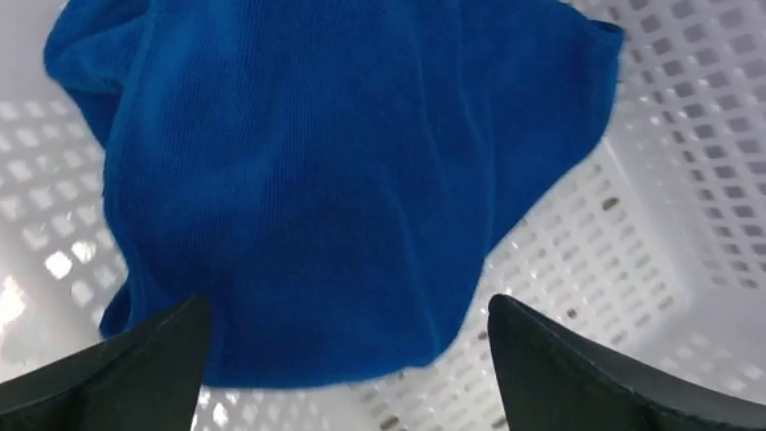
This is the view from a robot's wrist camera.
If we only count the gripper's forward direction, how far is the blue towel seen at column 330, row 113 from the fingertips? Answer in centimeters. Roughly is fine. 7 cm in the pointing direction.
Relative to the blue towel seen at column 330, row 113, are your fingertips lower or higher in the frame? The fingertips are lower in the frame.
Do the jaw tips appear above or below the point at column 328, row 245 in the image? The jaw tips appear below the point at column 328, row 245 in the image.
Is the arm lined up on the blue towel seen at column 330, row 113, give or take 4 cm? yes
